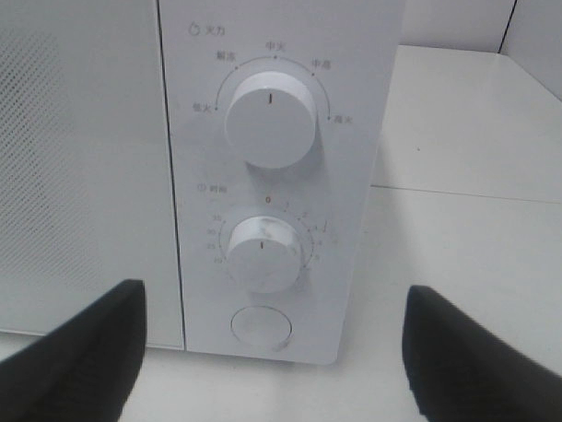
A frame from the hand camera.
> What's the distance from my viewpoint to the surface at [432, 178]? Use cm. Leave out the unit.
51.0
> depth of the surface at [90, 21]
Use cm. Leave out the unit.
18.4
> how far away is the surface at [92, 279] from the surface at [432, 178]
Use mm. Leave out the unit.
377
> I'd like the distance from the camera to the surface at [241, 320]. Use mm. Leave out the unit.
266
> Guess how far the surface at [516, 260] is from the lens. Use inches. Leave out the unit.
15.8
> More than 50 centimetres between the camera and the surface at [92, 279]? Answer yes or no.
no
